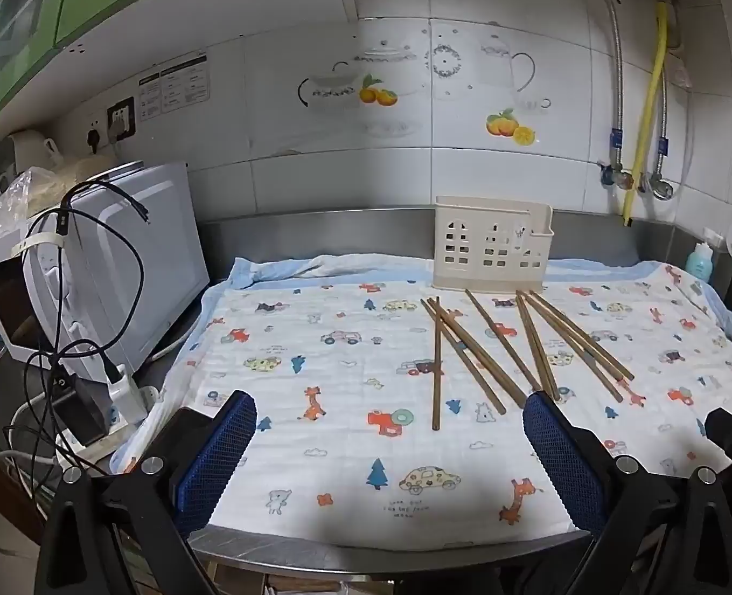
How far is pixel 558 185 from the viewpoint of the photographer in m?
0.556

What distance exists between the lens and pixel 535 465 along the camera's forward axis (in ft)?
0.804

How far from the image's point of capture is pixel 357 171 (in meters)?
0.568

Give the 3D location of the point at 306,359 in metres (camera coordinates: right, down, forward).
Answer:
(-0.074, 0.077, 0.402)

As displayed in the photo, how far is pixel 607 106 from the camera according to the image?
1.498 feet

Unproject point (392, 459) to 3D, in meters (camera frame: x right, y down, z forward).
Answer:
(0.022, 0.146, 0.272)

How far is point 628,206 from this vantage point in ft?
1.775

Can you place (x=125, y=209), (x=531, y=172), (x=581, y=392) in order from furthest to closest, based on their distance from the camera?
(x=531, y=172) > (x=125, y=209) > (x=581, y=392)

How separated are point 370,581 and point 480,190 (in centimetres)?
61.2

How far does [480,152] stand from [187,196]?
0.527 m

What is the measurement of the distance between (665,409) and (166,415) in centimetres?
57.3

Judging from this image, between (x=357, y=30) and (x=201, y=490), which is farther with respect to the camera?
(x=357, y=30)

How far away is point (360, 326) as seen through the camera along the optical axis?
460 mm

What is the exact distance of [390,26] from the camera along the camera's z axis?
431mm

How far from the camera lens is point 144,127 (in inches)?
20.02

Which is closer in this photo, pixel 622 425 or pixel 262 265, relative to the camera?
pixel 622 425

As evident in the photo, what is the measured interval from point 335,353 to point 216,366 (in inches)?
6.24

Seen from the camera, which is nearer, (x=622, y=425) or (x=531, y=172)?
(x=622, y=425)

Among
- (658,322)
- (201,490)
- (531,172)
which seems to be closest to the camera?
(201,490)

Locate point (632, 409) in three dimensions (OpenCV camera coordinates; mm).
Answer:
(302, 129, 272)

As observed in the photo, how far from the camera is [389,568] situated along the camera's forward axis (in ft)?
0.610

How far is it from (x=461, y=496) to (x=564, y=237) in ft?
1.834

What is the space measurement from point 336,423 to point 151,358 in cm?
30.6
